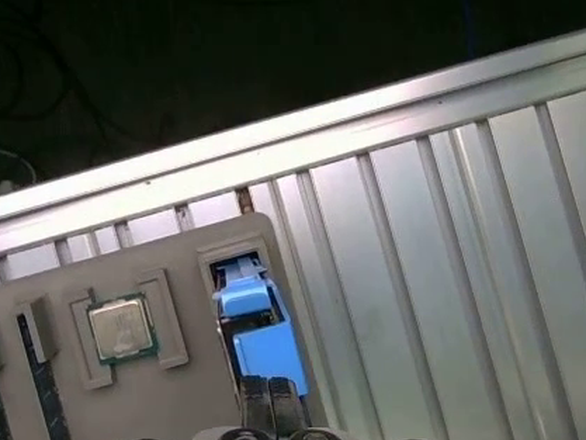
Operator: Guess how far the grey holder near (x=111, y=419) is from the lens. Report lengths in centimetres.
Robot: 34.2
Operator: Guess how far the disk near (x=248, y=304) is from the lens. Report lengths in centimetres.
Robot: 19.2
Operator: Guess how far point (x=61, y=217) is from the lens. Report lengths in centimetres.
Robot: 34.0
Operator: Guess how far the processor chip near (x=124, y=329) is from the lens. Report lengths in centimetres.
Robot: 32.8
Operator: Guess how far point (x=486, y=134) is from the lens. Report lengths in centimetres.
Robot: 36.8
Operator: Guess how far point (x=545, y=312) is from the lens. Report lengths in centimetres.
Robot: 37.6
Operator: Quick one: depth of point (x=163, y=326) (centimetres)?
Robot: 33.4
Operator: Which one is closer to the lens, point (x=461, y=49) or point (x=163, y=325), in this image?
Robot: point (x=163, y=325)
